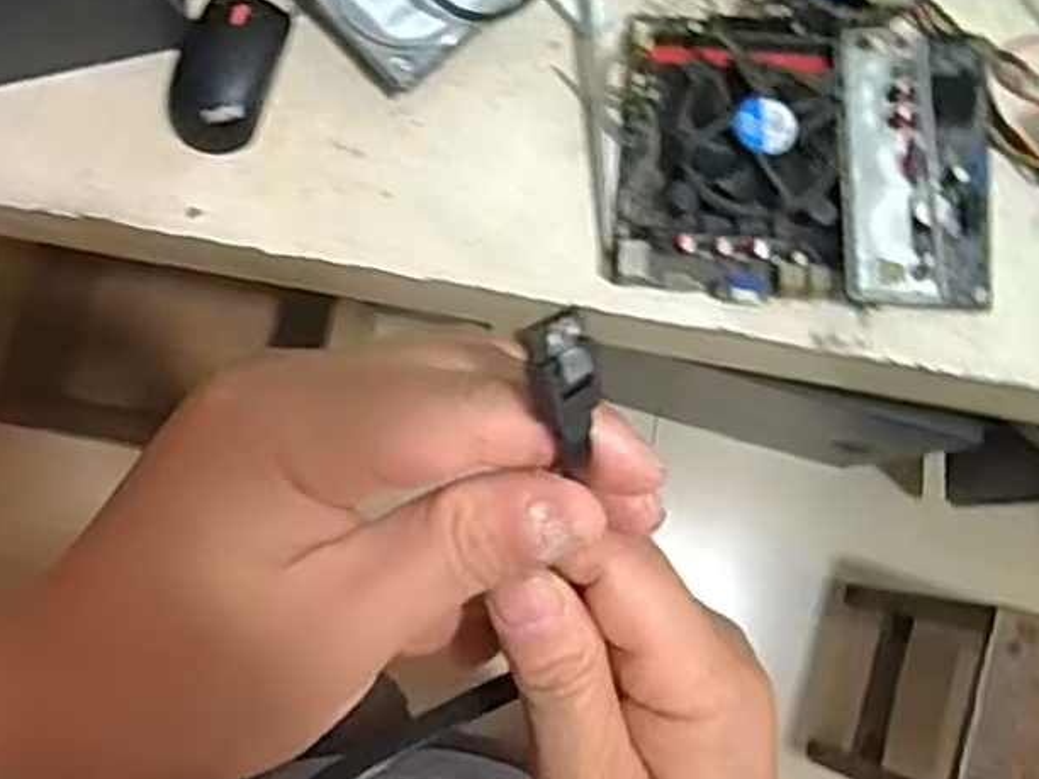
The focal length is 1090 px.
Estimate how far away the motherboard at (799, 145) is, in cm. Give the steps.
Endpoints: (613, 163), (990, 163)
Real size ≈ 21.6 cm
Size in pixels = 990 - 613 = 377 px
Depth = focal length * real size / size in pixels = 1090 * 21.6 / 377 = 62.5 cm
